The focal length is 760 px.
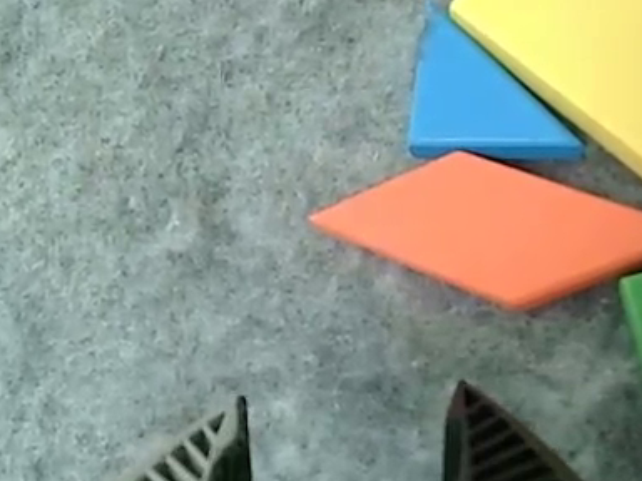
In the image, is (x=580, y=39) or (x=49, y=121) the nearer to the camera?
(x=580, y=39)

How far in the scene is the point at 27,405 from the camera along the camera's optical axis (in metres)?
0.172

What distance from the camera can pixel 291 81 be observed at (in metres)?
0.171

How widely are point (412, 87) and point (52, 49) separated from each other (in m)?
0.093

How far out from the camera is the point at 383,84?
0.540 ft

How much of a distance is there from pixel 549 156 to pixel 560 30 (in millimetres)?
22

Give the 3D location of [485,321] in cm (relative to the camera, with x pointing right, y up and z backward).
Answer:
(3.1, -1.6, -14.5)

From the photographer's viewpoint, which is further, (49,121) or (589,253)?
(49,121)

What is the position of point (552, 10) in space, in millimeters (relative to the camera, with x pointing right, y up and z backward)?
(42, 41, -143)

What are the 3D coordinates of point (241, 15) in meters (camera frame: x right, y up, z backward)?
(-0.018, 0.052, -0.180)

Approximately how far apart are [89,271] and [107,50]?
2.16 inches

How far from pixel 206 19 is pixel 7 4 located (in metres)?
0.059

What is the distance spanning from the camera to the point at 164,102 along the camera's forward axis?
18.0 centimetres

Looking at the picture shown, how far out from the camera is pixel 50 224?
0.182 meters

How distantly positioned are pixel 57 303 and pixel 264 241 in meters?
0.053

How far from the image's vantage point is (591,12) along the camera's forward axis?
0.141m

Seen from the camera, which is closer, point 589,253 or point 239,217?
point 589,253

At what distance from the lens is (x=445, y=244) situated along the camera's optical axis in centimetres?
13.9

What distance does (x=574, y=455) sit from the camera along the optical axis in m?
0.134

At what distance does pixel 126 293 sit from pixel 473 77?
88 millimetres

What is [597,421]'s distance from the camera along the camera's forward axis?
0.134 metres
